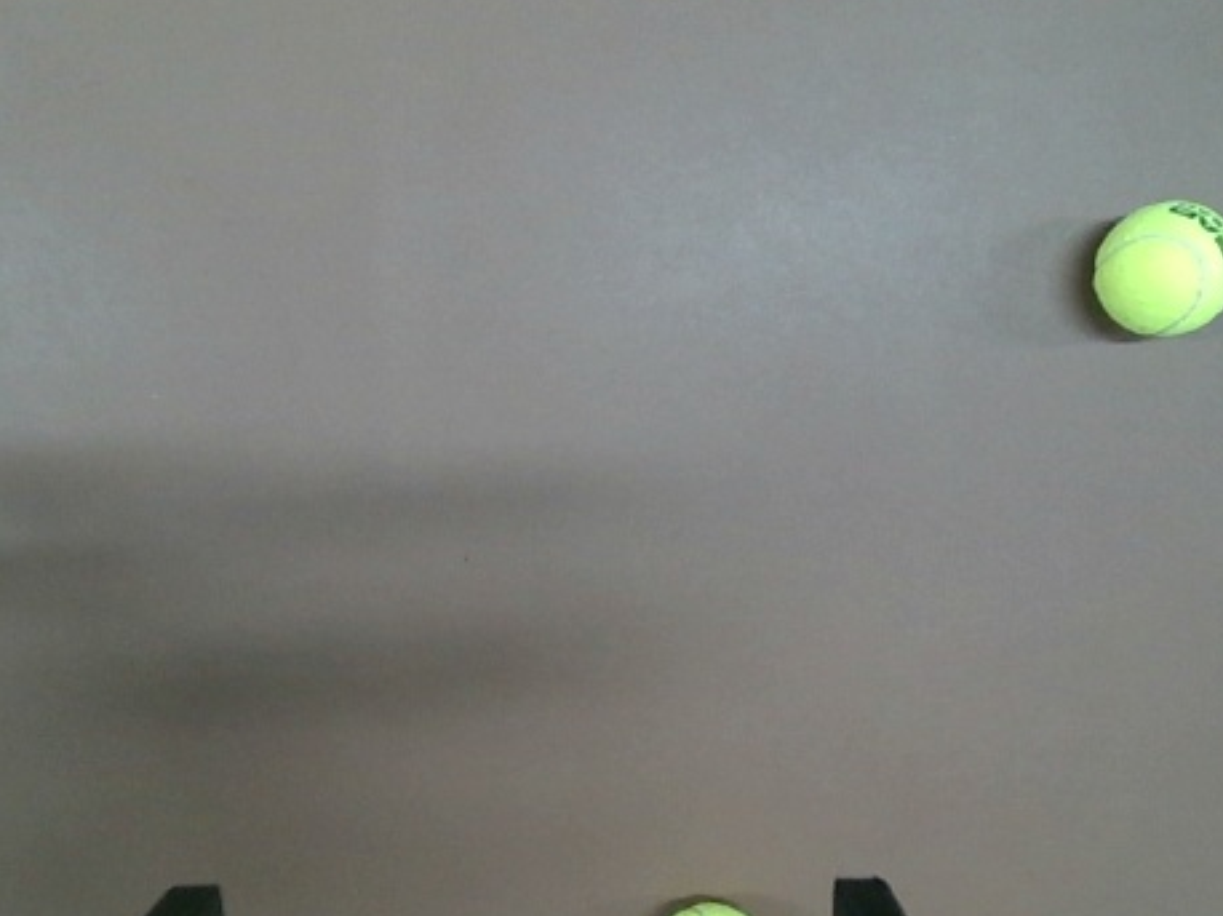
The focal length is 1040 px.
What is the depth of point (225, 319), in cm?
57.0
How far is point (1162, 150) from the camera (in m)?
0.530
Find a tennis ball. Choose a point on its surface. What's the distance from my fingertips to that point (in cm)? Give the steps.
Where the fingertips would meet: at (531, 895), depth ≈ 16.4 cm
Tennis ball: at (1170, 263), depth ≈ 49.3 cm
Forward = object depth - fingertip depth = 49.3 - 16.4 = 32.9 cm
Right of the fingertips ≈ 28.5 cm
Down from the fingertips ≈ -18.3 cm
Distance = sqrt(forward^2 + right^2 + down^2) = sqrt(32.9^2 + 28.5^2 + (-18.3)^2) = 47.2 cm
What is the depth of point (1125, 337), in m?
0.549
